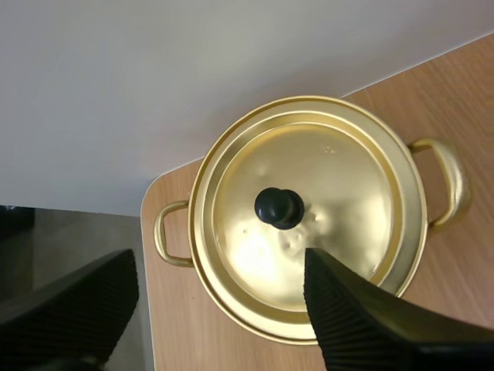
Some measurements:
**Question:** What depth would a depth sensor at the camera report for the knob? No need to be exact.
**Answer:** 190 millimetres.

**Question:** Am I right that the knob is wider than 10 millimetres?
**Answer:** Yes.

